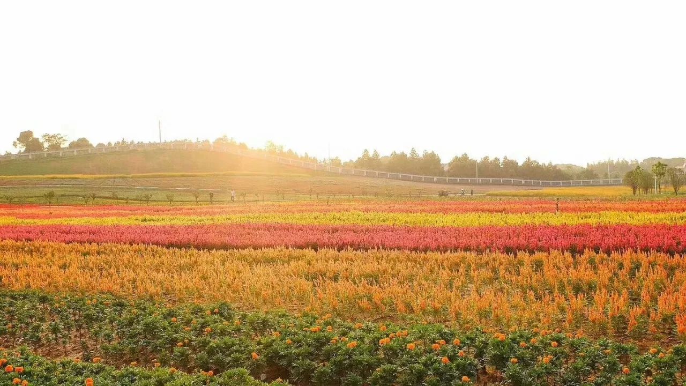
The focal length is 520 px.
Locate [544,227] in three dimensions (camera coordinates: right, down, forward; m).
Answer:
(6.77, 1.14, 17.36)

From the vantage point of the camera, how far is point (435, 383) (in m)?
5.64

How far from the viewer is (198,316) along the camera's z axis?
27.8 ft

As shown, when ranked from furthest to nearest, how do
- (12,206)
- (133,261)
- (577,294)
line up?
(12,206) → (133,261) → (577,294)

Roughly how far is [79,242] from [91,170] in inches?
2635

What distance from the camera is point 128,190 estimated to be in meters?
53.6

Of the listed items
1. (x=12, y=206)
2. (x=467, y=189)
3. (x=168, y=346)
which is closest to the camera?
(x=168, y=346)

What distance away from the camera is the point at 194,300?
10.1m

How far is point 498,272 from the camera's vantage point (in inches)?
443

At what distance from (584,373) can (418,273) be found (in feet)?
17.9

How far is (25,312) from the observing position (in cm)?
911

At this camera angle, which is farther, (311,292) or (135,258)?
(135,258)

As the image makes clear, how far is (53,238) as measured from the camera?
1891cm

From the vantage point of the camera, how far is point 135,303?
934 centimetres

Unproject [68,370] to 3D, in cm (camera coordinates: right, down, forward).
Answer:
(-343, 221, 645)

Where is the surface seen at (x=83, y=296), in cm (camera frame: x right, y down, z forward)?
(-522, 208, 1041)

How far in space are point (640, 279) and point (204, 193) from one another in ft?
170

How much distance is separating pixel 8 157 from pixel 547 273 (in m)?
80.2

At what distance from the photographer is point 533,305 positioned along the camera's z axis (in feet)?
26.7

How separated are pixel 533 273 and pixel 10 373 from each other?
8.84 meters

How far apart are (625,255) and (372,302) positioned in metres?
6.35

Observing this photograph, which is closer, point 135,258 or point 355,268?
point 355,268

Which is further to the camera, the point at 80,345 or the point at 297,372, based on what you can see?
the point at 80,345
